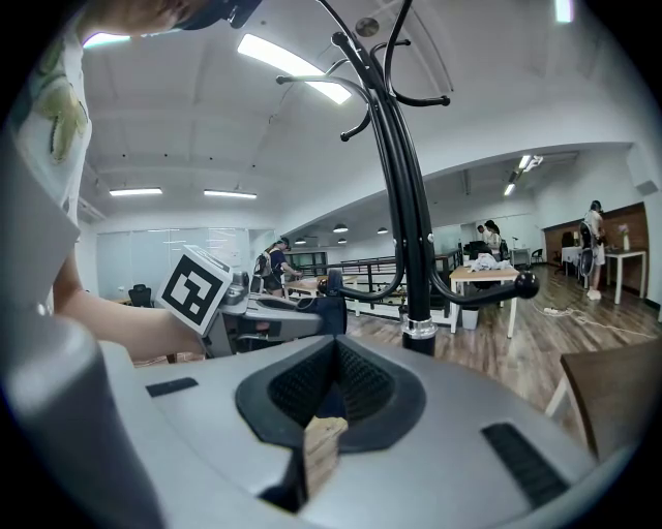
Who's closer to the camera, pixel (x=240, y=179) or pixel (x=232, y=150)? Answer in a sentence. Pixel (x=232, y=150) is nearer.
Who's closer to the camera, pixel (x=337, y=144) or pixel (x=236, y=211)? Answer in a sentence. Pixel (x=337, y=144) is nearer.
Who's closer to the camera, pixel (x=300, y=136) or pixel (x=275, y=122)? Answer in a sentence. Pixel (x=275, y=122) is nearer.
how far away is pixel (x=460, y=314) from the camera in this shot
Answer in a sentence. Its depth is about 1.67 m.
